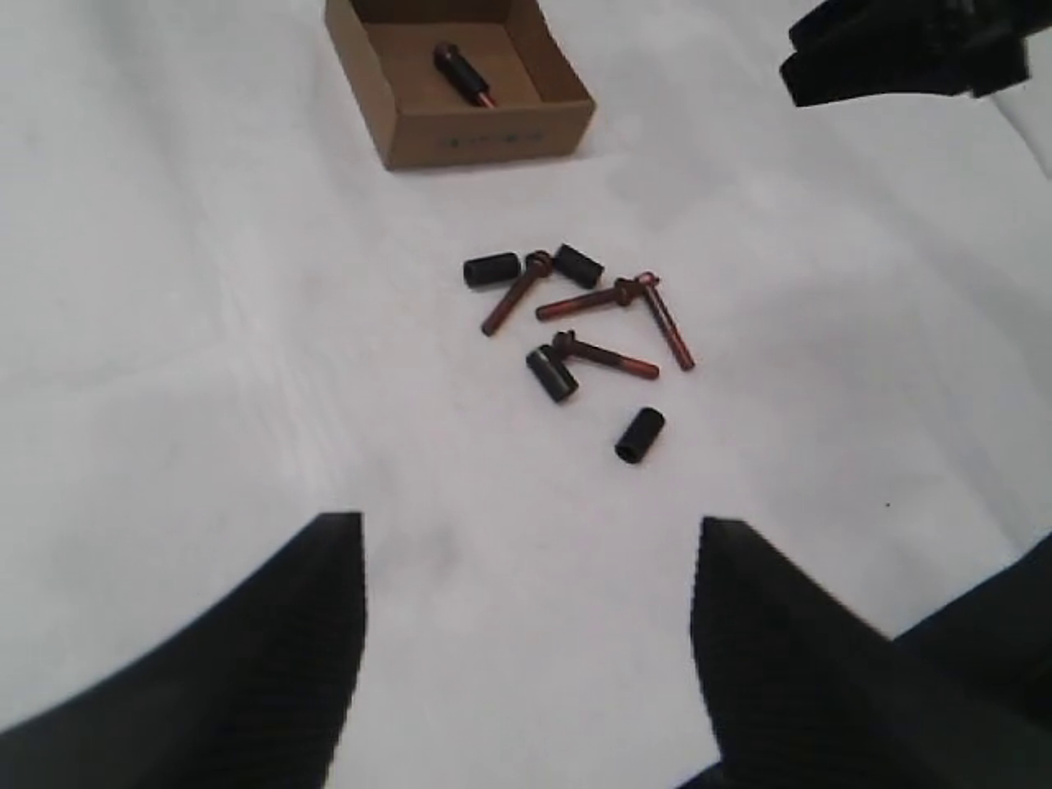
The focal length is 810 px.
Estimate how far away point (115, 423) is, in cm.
40.1
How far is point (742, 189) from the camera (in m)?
0.63
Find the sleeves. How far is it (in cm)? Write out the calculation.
Position in the image: (640, 434)
Edges: (623, 460), (657, 410)
Size in pixels = sqrt((657 - 623)^2 + (460 - 410)^2) = 60 px
True size ≈ 3.7 cm
Distance = focal length * true size / size in pixels = 810 * 3.7 / 60 = 50.0 cm
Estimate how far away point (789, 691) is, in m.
0.07
